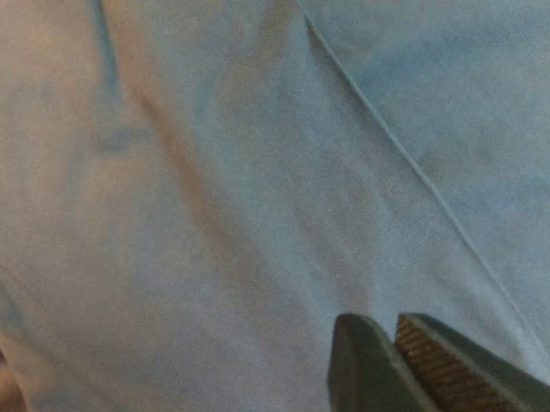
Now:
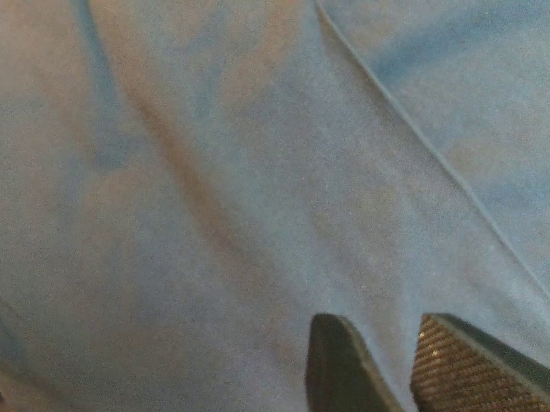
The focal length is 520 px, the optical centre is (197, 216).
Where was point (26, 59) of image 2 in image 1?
[40, 51]
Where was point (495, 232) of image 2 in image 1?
[459, 233]
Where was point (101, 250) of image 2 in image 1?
[100, 230]
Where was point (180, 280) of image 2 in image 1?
[172, 261]
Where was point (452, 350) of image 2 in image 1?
on the gripper
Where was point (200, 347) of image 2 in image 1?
[188, 324]
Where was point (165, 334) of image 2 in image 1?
[156, 310]
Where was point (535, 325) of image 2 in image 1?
[492, 319]
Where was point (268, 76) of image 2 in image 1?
[260, 80]
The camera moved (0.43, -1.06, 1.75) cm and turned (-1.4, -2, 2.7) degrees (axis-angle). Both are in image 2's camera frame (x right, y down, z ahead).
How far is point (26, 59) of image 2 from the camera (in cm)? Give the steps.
Same point in image 1: (40, 51)
Lens distortion: small
Without the rotation = (40, 51) rotated by (1.4, 2, -2.7) degrees = (51, 46)
Parallax in x = 51 - 26 = 25 px
Pixels from centre = 51 - 197 = -146 px
Depth = (focal length * move right - pixels from centre * move ahead) / parallax = (520 * 0.43 - (-146) * 1.75) / 25 = (223.6 - (-255.5)) / 25 = 479.1 / 25 = 19.2 cm
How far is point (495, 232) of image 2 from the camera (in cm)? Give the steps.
Same point in image 1: (459, 233)
Lens distortion: small
Without the rotation = (459, 233) rotated by (1.4, 2, -2.7) degrees = (482, 207)
Parallax in y = 207 - 232 = -25 px
Pixels from centre = 207 - 216 = -9 px
Depth = (focal length * move down - pixels from centre * move ahead) / parallax = (520 * (-1.06) - (-9) * 1.75) / (-25) = (-551.2 - (-15.75)) / (-25) = -535.45 / (-25) = 21.4 cm
